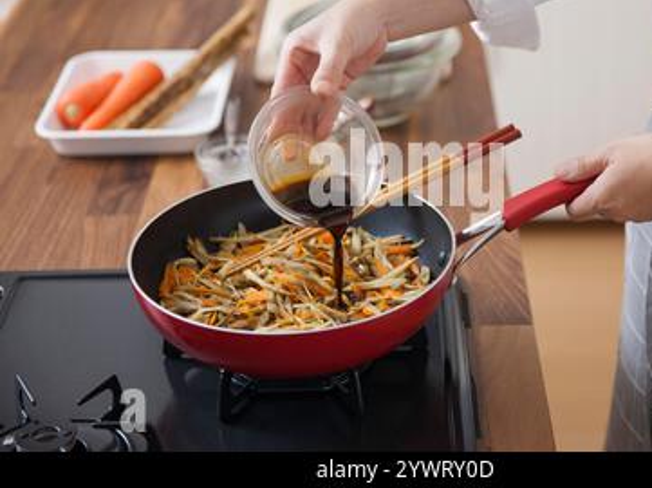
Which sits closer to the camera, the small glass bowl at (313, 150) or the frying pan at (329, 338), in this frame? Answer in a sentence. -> Between the small glass bowl at (313, 150) and the frying pan at (329, 338), the lens is nearest to the frying pan.
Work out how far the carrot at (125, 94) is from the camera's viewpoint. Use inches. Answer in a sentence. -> The camera sees the carrot at (125, 94) at a depth of 66.0 inches.
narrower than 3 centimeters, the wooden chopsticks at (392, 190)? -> Yes.
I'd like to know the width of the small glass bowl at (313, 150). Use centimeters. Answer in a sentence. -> The real-world width of the small glass bowl at (313, 150) is close to 10.6 centimeters.
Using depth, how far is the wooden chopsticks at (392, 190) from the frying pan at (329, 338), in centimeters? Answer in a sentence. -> distance from the wooden chopsticks at (392, 190) to the frying pan at (329, 338) is roughly 21.4 centimeters
